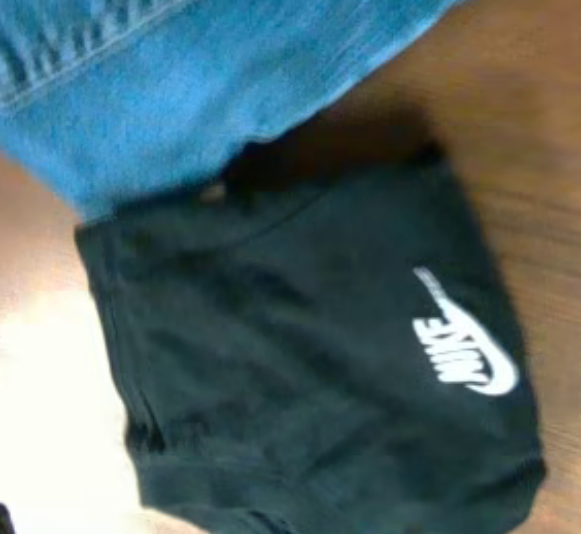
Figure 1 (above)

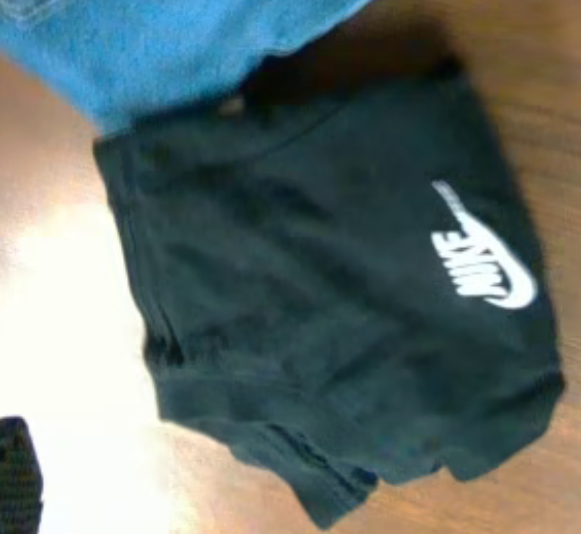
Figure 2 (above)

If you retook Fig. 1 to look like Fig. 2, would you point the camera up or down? Down.
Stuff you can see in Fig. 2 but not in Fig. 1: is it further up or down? Down.
